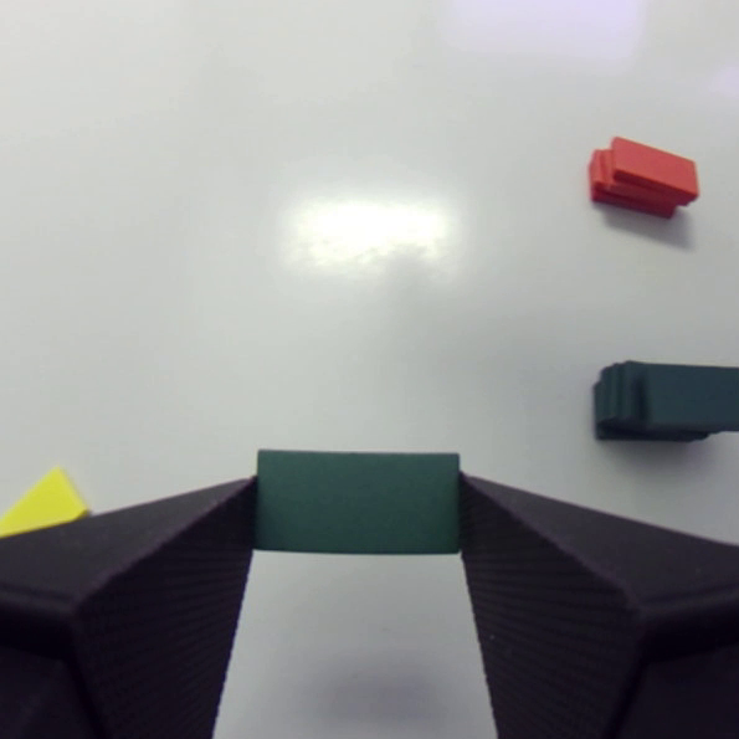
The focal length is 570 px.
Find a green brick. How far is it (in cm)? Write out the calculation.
Location: (358, 503)
Edges: (356, 555), (358, 453)
Size in pixels = √((358 − 356)² + (555 − 453)²) = 102 px
Real size ≈ 2.8 cm
Depth = focal length × real size / size in pixels = 570 × 2.8 / 102 = 15.6 cm
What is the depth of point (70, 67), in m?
0.283
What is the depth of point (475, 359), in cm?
20.5
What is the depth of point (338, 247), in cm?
22.5
